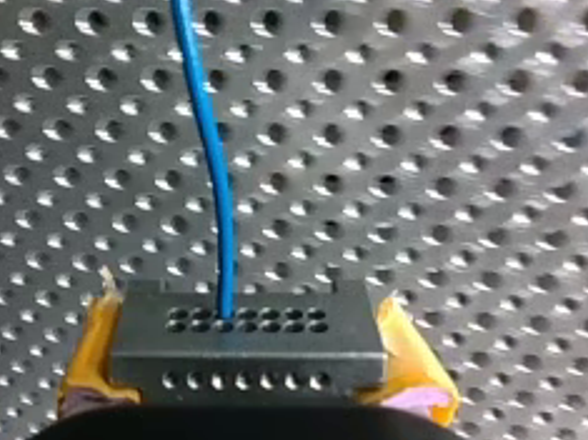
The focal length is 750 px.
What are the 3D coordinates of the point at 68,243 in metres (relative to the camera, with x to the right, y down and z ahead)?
(-0.092, 0.010, 0.301)

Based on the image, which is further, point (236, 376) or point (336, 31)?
point (336, 31)

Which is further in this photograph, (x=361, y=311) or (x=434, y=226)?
(x=434, y=226)

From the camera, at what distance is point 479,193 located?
0.906 feet

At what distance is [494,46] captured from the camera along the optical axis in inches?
9.77

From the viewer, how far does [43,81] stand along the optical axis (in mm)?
266

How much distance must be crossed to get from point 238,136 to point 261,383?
161 mm

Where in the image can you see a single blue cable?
(211,136)

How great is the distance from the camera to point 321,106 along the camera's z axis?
0.860ft

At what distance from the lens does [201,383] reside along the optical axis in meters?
0.121

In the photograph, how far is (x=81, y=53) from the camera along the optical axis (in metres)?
0.258

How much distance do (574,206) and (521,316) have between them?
0.052m

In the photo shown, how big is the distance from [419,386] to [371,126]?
153 millimetres

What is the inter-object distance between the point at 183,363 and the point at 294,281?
0.611ft

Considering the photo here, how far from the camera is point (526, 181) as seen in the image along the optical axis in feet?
0.895

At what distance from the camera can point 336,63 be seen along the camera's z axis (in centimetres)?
25.4

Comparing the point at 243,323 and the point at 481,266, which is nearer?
the point at 243,323

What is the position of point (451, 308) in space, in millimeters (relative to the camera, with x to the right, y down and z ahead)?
(62, 35, 305)

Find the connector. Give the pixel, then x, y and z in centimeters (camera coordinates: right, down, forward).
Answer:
(248,336), at (-0.7, 1.9, 12.2)
